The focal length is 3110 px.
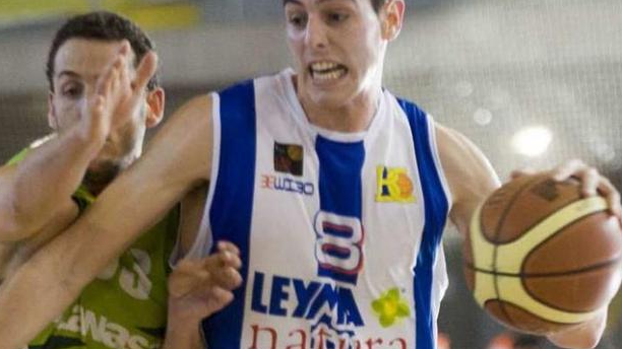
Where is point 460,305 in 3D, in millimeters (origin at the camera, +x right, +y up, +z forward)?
(826, -725, 17125)

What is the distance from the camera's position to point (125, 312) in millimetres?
6850

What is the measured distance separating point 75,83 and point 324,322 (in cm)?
83

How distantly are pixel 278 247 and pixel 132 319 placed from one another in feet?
1.46

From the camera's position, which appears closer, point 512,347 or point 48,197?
point 48,197

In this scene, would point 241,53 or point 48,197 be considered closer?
point 48,197

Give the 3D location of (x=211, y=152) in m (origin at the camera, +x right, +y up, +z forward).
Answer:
(-0.21, 0.05, 6.58)

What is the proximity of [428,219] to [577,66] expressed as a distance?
1090 cm

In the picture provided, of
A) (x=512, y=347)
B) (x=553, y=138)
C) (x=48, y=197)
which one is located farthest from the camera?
(x=553, y=138)

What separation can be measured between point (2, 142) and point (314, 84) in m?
11.9

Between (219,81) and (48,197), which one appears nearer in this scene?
(48,197)

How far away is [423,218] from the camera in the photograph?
6.79 m

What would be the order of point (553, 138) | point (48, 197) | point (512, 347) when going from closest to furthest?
point (48, 197)
point (512, 347)
point (553, 138)

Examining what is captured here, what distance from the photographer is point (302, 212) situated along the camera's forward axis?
262 inches

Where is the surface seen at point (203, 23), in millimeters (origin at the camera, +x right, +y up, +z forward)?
(-641, 903, 18566)

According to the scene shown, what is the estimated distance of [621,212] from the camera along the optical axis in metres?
6.49

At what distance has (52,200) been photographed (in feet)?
20.4

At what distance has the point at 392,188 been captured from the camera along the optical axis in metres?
6.76

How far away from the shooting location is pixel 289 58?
17.3 m

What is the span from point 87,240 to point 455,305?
35.4 ft

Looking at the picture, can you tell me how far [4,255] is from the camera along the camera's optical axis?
6.61 metres

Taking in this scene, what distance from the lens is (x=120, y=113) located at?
6390 mm

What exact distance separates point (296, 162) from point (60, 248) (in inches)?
23.1
